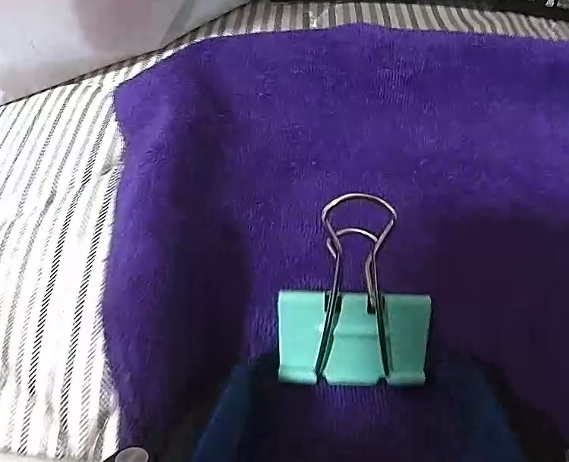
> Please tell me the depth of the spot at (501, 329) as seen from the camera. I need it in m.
0.131 metres.
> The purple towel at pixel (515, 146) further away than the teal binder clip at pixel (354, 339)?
Yes.
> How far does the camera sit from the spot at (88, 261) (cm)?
16.8 centimetres.
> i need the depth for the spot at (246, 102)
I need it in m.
0.174 metres.
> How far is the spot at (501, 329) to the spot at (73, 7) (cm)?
22.1 centimetres.
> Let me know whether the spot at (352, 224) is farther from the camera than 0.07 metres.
Yes.
